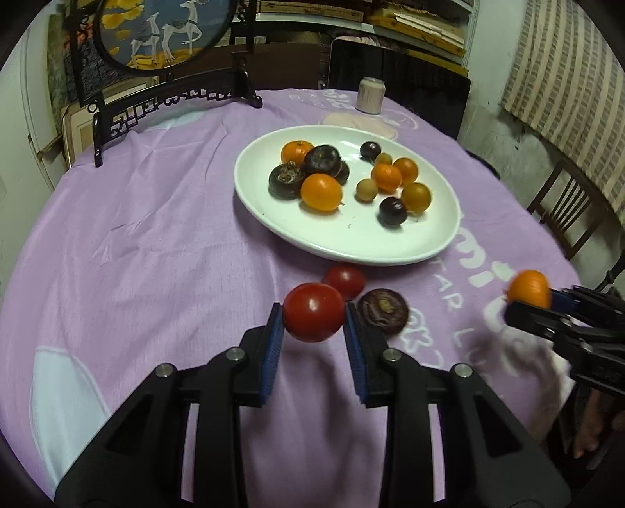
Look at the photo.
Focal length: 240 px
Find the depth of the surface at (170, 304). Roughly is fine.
Approximately 16 cm.
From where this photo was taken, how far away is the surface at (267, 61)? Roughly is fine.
Approximately 90 cm.
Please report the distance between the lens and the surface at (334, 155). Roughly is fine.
Approximately 24 cm.
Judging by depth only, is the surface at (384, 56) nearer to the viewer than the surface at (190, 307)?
No.
